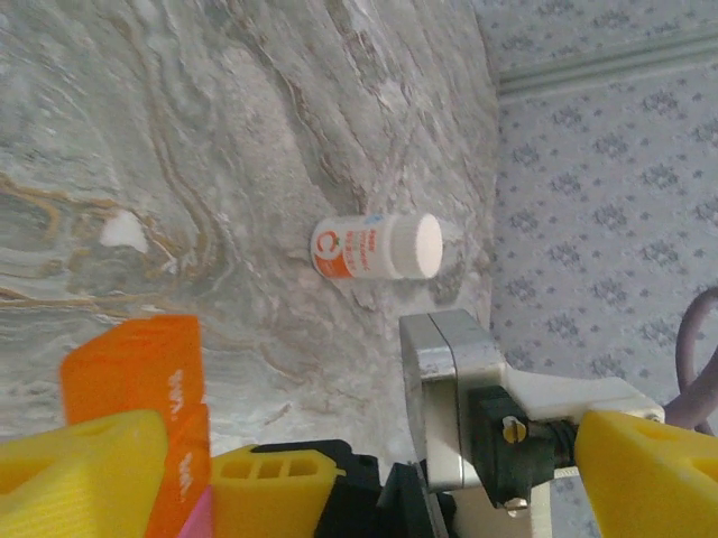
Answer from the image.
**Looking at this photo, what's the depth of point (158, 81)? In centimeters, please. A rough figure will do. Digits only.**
21

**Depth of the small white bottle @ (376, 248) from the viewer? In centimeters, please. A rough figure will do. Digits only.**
28

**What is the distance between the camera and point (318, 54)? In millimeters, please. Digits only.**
314

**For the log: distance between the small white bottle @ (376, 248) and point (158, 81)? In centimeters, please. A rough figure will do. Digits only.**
15

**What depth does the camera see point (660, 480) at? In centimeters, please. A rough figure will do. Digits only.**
7

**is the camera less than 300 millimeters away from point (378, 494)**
yes

